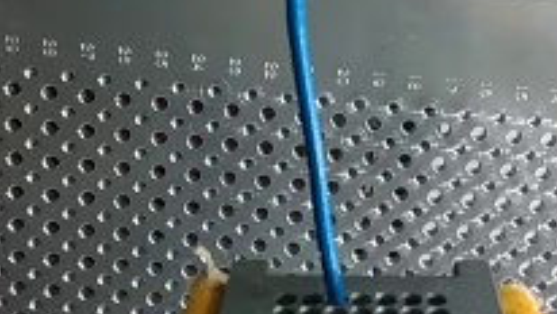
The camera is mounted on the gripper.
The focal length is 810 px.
Q: Depth to the spot at pixel (490, 155), please.
A: 45.5 centimeters
Q: Depth to the spot at pixel (315, 236), please.
A: 47.9 centimeters
Q: What depth would a depth sensor at the camera report for the spot at pixel (528, 90)?
A: 44.2 centimeters
Q: The spot at pixel (525, 1) — depth?
A: 42.9 centimeters
